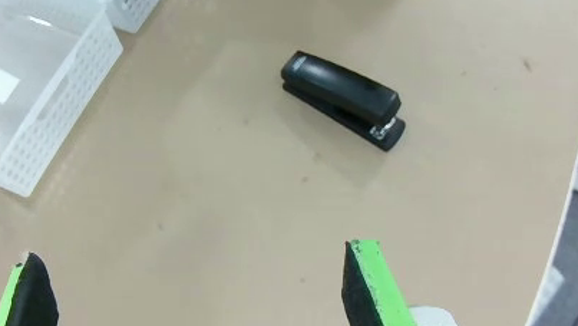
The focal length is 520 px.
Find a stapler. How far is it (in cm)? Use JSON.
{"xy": [344, 101], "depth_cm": 42.7}
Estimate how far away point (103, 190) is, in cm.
48.9
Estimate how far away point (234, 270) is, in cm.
43.1
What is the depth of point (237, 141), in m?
0.48
